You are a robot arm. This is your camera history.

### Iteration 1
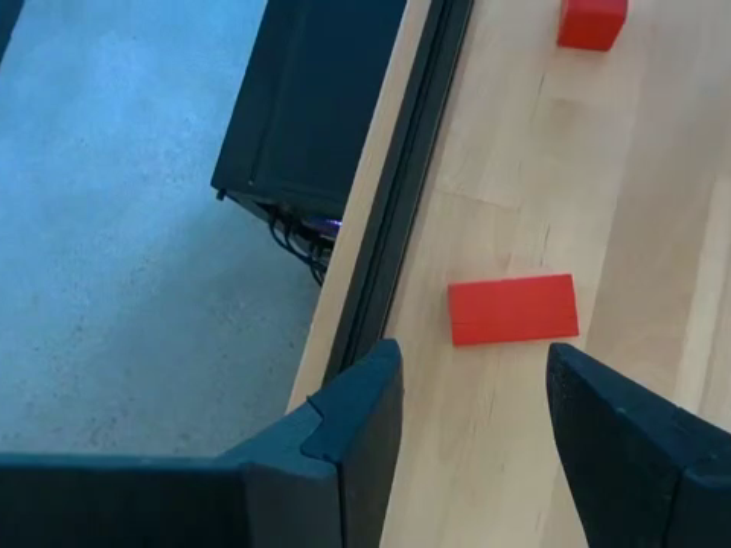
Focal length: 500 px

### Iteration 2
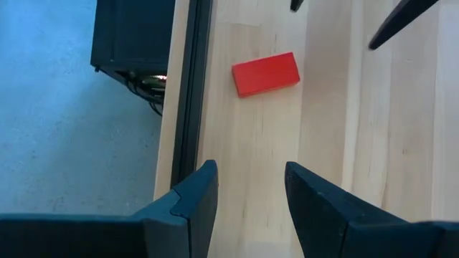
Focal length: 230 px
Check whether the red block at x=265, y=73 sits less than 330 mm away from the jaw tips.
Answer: yes
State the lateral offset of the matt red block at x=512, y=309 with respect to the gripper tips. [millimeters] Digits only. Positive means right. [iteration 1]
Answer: 28
